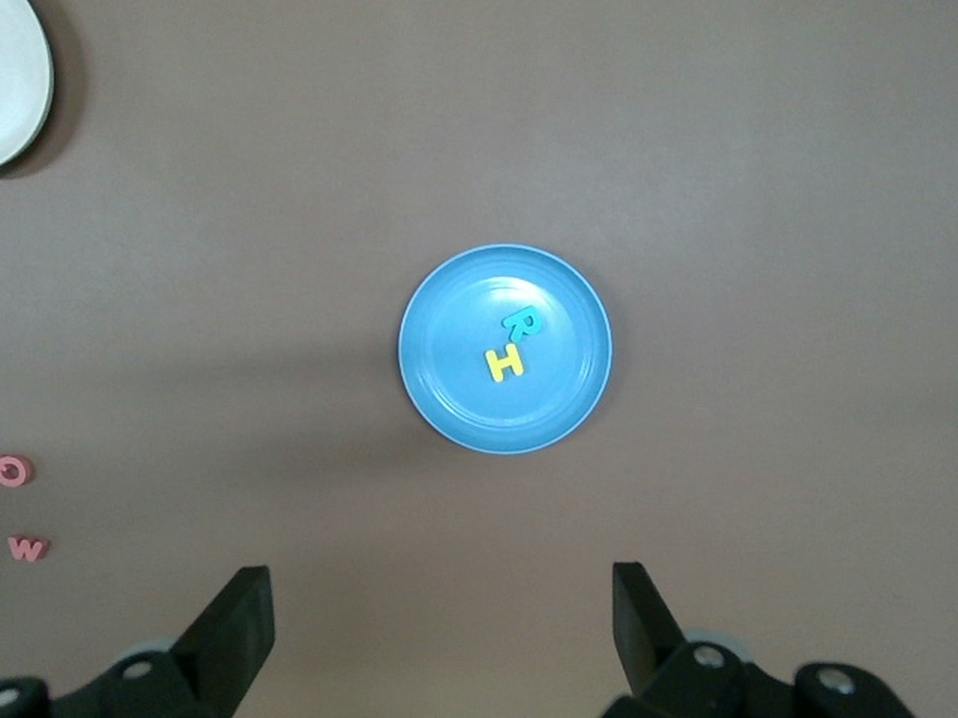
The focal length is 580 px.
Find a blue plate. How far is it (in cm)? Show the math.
Position in the image: (503, 332)
Edges: (398, 350), (611, 350)
Span in the image = 611 - 398 = 213 px
Actual span: about 19.8 cm
Depth = focal length * actual span / span in the image = 580 * 19.8 / 213 = 53.9 cm
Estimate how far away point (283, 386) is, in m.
0.574
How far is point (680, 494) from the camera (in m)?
0.578
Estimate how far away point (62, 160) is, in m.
0.547
